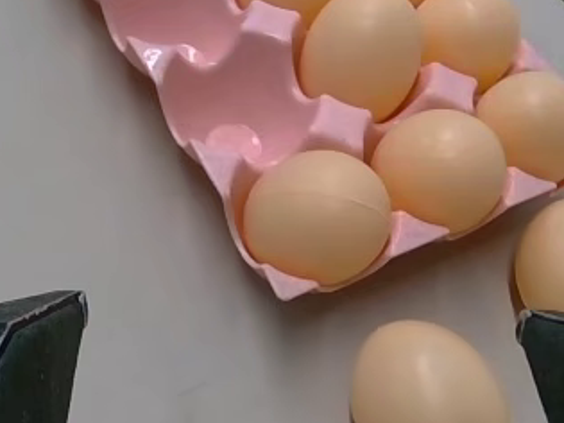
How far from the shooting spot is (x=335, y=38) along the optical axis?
0.234 meters

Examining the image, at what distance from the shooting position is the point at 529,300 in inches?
8.72

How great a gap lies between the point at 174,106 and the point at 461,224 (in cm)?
9.5

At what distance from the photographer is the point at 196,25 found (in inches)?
10.31

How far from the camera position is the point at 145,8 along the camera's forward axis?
0.258m

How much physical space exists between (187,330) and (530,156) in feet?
0.397

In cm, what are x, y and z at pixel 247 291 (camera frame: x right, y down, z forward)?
(-1.1, 2.5, 21.7)

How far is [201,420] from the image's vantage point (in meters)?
0.186

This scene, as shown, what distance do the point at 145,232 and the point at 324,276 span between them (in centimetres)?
6.5

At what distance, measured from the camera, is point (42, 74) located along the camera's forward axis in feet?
0.869

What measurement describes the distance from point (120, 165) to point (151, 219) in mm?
26

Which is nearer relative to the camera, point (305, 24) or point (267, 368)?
point (267, 368)

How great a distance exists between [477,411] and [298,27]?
5.57 inches

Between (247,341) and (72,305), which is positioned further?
(247,341)

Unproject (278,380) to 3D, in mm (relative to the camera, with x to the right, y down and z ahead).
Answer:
(-1, 48, 198)

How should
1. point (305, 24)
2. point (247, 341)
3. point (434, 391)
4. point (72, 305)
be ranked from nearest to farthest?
point (72, 305), point (434, 391), point (247, 341), point (305, 24)

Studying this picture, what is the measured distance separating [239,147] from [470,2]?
0.097 m

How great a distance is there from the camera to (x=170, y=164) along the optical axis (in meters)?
0.248

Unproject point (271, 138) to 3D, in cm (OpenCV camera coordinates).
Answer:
(-0.4, -2.3, 23.1)

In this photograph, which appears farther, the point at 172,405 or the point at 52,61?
the point at 52,61

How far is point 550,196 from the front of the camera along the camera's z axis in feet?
0.848

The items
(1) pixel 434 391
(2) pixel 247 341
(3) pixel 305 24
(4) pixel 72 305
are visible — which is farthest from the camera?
(3) pixel 305 24

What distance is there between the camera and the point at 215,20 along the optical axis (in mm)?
259
